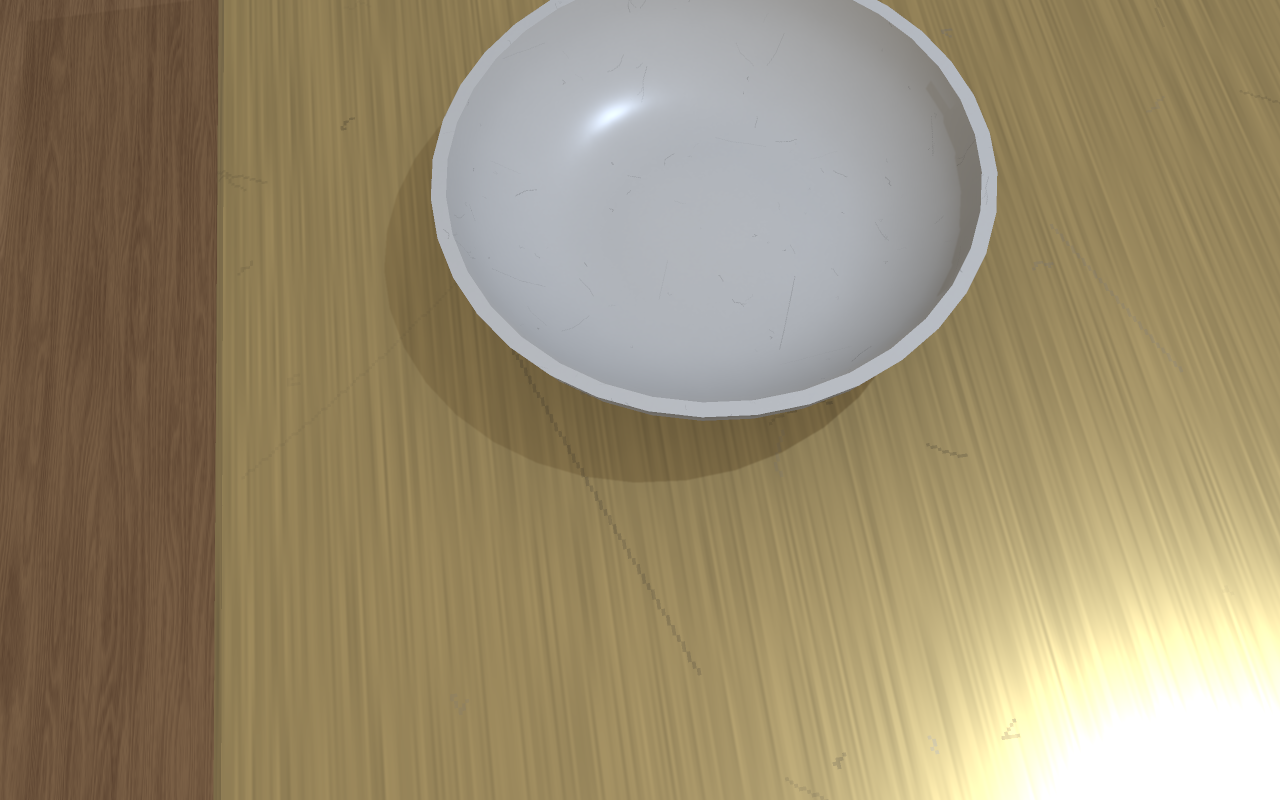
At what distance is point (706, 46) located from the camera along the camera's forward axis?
29.4 centimetres

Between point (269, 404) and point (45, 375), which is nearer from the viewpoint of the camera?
point (269, 404)

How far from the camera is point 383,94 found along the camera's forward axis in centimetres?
30.6

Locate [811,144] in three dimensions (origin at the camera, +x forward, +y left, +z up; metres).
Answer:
(0.290, -0.038, 0.056)

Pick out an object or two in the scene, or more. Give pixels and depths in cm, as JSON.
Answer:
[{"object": "bowl", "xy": [714, 198], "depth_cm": 28.5}]

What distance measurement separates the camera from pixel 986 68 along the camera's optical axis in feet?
1.00

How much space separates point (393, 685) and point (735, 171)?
13.0cm

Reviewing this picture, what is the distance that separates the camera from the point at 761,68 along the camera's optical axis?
0.29 metres

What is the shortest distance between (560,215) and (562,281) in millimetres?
17

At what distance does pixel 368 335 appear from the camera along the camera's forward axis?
27.7 centimetres

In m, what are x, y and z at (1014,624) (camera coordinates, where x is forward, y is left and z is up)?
(0.244, -0.069, -0.041)

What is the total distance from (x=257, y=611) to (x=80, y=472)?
80.6 cm

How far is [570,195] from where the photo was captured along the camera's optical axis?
11.24 inches

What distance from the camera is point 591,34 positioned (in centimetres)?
28.8

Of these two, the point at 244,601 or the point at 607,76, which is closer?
the point at 244,601

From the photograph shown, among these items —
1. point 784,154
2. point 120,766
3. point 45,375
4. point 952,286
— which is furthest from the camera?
point 45,375

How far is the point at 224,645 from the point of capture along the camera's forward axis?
0.25 meters

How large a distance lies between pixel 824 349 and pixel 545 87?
8.5 cm
